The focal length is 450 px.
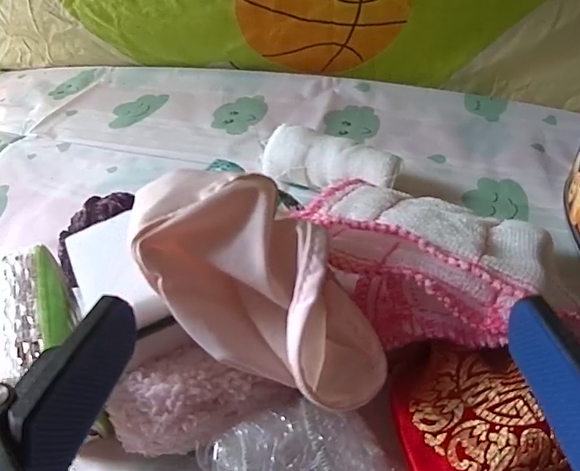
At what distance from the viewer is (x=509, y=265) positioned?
151 millimetres

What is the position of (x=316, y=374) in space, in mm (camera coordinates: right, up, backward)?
(7, -39, -122)

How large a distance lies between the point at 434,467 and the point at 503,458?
0.02 m

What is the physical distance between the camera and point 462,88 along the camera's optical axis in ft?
1.25

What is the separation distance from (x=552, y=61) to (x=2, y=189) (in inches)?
18.70

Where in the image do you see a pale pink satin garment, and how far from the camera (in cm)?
(246, 280), 13.4 cm

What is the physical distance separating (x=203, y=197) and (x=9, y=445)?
0.10m

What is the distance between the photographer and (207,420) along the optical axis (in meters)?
0.14

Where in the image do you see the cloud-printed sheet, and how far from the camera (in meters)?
[158,112], 0.370 meters

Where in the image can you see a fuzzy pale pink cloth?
(180,397)

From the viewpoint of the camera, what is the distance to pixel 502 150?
309 mm

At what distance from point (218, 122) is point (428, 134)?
168 mm

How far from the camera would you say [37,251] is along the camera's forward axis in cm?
16.5

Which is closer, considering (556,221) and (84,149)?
(556,221)

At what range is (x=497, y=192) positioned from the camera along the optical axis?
269mm

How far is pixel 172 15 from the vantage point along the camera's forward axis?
14.40 inches

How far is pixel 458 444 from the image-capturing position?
0.12 metres

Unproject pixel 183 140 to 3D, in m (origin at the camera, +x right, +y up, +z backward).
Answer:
(-0.082, 0.071, -0.330)

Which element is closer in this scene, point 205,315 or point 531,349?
point 531,349

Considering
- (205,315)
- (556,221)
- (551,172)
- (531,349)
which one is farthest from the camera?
(551,172)
